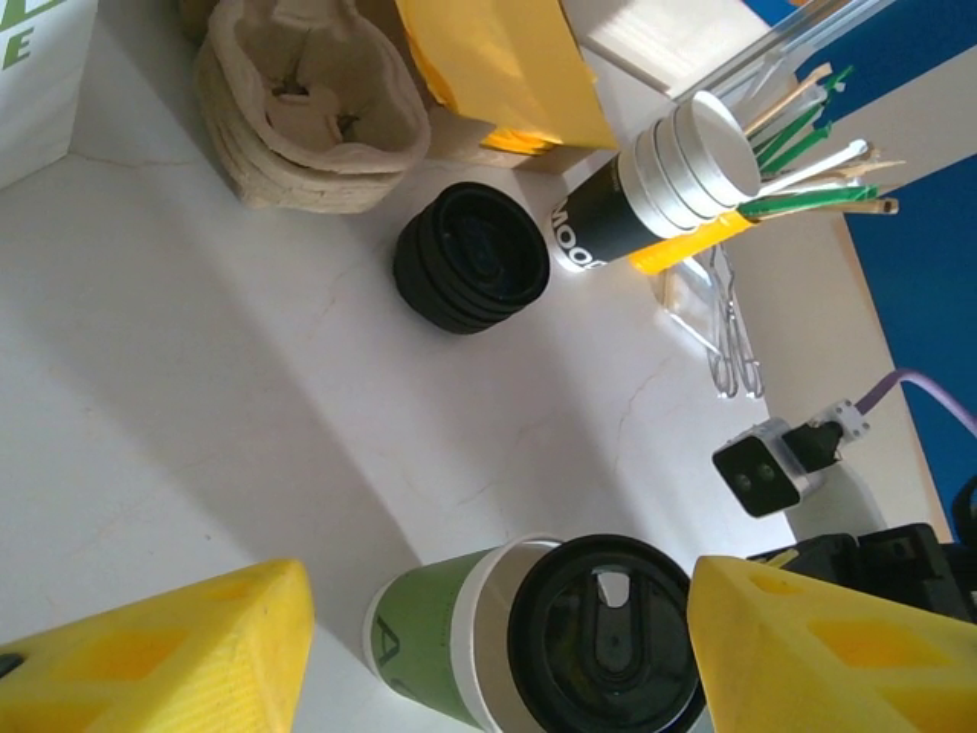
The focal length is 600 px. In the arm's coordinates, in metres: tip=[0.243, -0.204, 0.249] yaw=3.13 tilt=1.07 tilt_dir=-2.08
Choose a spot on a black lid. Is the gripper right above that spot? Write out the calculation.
Black lid: at (599, 668)
Going straight down, the gripper lands at: (139, 622)
Offset right in the image: about 0.137 m
Offset up in the image: about -0.016 m
Image right, in the arm's axes = (cos(yaw), sin(yaw)) = (cos(3.13), sin(3.13)) = (-1.000, 0.012)
Image up, in the arm's axes = (-sin(yaw), cos(yaw)) = (-0.012, -1.000)
Move = offset right * image right + offset up * image up = 0.137 * (-1.000, 0.012) + (-0.016) * (-0.012, -1.000) = (-0.137, 0.018) m
New position = tip + move = (0.243, -0.204) + (-0.137, 0.018) = (0.106, -0.186) m
Length of the move = sqrt((-0.137)^2 + 0.018^2) = 0.138 m
Lined up (within 0.02 m)? 0.138 >= 0.02, so no
